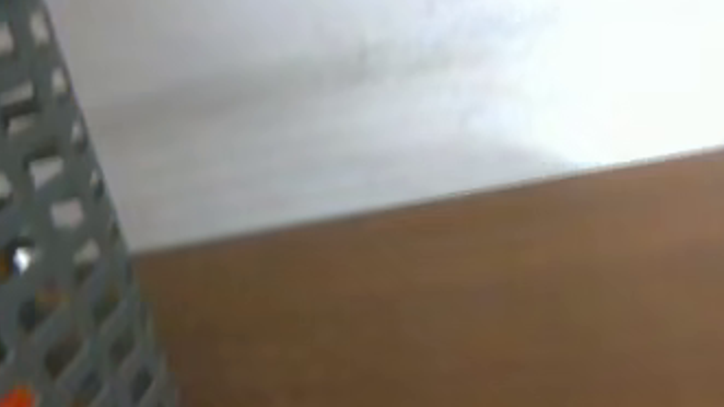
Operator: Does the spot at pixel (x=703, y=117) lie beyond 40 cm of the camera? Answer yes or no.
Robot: yes
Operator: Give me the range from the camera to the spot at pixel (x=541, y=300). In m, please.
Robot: 0.452 m
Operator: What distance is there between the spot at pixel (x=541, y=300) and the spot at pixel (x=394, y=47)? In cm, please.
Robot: 26.5 cm
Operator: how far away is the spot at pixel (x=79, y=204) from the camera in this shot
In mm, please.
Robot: 333 mm
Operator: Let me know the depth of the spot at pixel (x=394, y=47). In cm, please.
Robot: 61.1 cm
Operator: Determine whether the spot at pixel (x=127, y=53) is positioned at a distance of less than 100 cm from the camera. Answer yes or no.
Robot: yes
